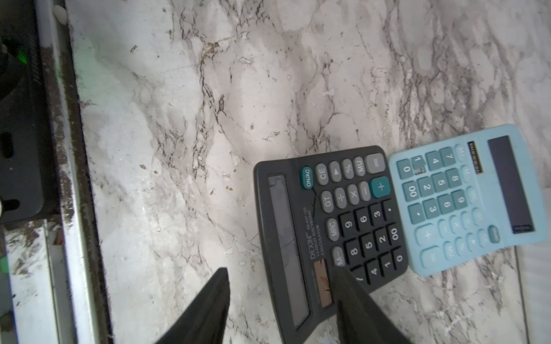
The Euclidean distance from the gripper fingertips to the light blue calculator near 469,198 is 224 millimetres.
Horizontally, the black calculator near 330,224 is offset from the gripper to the right.
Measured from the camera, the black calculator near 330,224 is 155 millimetres away.
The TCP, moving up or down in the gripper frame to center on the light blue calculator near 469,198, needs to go 25 millimetres down.
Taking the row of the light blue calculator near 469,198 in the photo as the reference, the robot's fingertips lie below it.
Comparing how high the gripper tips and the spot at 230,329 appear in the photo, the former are higher.
